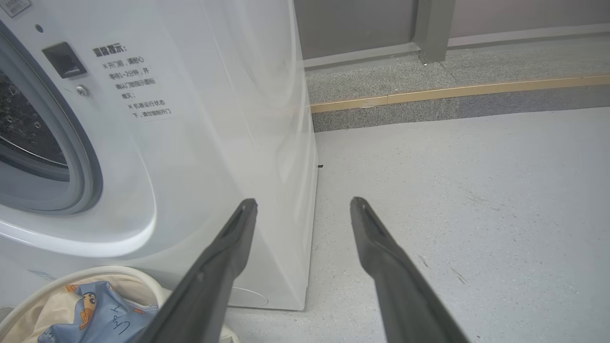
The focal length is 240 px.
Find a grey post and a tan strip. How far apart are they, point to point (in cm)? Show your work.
Grey post: pixel (429, 23), depth ≈ 87.9 cm
Tan strip: pixel (549, 84), depth ≈ 74.1 cm
Gap in the image plane ≈ 43.8 cm
Depth gap = 87.9 - 74.1 = 13.8 cm
Total distance = √(gap in the image plane² + depth gap²) = √(43.8² + 13.8²) = 45.9 cm
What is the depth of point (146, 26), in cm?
13.3
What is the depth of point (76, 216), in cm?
32.9
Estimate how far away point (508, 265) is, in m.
0.464
